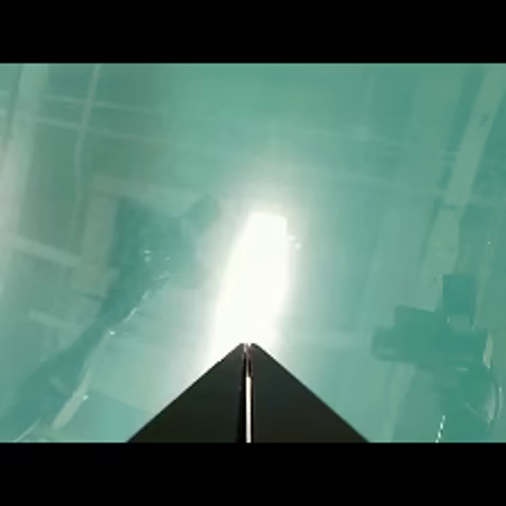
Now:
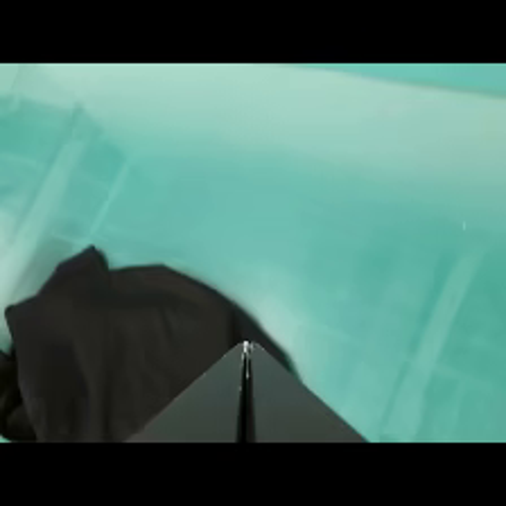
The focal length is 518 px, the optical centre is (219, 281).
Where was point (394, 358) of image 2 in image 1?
[390, 182]
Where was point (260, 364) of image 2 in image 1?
on the gripper
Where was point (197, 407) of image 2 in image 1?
on the gripper
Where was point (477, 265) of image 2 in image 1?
out of view
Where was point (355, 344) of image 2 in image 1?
[337, 173]
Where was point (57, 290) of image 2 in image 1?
out of view
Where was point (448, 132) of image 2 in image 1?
out of view
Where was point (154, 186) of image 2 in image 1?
out of view
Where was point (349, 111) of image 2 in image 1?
out of view
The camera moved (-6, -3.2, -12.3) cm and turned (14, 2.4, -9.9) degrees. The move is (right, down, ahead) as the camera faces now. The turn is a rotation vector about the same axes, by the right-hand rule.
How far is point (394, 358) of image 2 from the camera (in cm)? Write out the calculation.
Match in image 1: (390, 182)
Lens distortion: small
Without the rotation = (390, 182) rotated by (-14, -2.4, 9.9) degrees = (368, 338)
Parallax in x = 368 - 394 = -26 px
Pixels from centre = 368 - 219 = 149 px
Depth = (focal length * move right - pixels from centre * move ahead) / parallax = (518 * (-6) - 149 * (-12.3)) / (-26) = (-3108 - (-1832.7)) / (-26) = -1275.3 / (-26) = 49.0 cm
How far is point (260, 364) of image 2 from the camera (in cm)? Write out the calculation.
Match in image 1: it moves with the camera, so can't triangulate
Depth ≈ 14.6 cm
